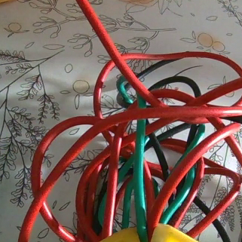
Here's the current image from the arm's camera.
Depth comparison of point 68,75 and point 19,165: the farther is point 68,75.
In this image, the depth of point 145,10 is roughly 0.203 meters.
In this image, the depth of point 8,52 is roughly 0.167 meters.
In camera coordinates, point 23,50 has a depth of 0.169 meters.
